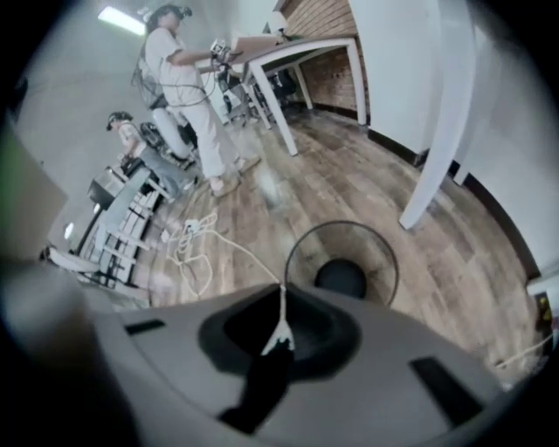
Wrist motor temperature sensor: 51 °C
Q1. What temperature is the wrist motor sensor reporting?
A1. The wrist motor sensor is reporting 51 °C.

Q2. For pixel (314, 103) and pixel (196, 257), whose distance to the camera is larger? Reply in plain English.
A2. Pixel (314, 103) is further away.

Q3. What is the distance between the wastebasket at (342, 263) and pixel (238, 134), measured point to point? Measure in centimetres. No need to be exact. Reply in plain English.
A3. That's roughly 300 cm.

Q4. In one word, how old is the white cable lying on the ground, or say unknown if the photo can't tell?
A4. Unknown

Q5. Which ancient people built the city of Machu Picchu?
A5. Machu Picchu was built by the Inca in the 15th century.

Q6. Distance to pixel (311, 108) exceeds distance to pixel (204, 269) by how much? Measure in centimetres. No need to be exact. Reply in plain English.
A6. Pixel (311, 108) is 89 cm farther back.

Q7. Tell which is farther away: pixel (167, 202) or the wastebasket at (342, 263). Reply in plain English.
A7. Pixel (167, 202), I'd say.

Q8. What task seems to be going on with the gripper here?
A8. Handling a white cable

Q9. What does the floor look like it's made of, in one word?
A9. Wood

